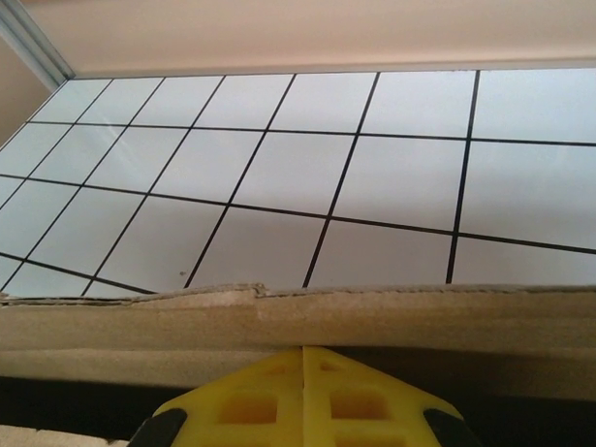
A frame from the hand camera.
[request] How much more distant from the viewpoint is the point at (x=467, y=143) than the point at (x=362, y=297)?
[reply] about 10.0 inches
